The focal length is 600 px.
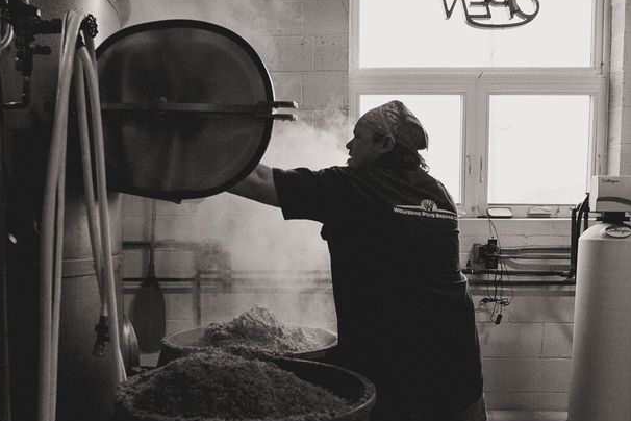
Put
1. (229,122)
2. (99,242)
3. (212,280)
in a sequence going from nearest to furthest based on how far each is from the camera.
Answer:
(99,242)
(229,122)
(212,280)

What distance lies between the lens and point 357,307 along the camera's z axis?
1885 millimetres

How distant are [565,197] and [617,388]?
1.25 meters

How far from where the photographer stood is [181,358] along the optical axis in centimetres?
150

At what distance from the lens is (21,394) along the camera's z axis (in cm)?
159

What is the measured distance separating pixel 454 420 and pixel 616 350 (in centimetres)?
105

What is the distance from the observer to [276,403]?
132 centimetres

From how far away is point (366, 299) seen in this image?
1.88m

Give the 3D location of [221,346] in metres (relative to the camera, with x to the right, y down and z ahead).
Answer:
(-0.32, 0.46, 1.97)

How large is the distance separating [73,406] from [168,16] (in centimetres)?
220

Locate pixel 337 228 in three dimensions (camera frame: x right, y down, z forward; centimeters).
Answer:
(7, 6, 191)

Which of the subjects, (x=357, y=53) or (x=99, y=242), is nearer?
(x=99, y=242)

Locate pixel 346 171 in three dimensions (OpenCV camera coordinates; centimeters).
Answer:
(9, -12, 197)

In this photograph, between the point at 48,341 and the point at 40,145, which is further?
the point at 40,145

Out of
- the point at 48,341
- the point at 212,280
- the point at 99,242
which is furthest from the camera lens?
the point at 212,280

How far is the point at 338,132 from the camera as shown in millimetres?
3250

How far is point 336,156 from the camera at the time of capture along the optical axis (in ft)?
10.5

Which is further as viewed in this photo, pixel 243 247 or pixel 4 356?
pixel 243 247

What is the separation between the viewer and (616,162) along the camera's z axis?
3.35 m

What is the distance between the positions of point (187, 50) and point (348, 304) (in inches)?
35.8

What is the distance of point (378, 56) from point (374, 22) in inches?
7.5

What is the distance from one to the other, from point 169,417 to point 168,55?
1.06m

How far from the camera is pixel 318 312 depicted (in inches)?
123
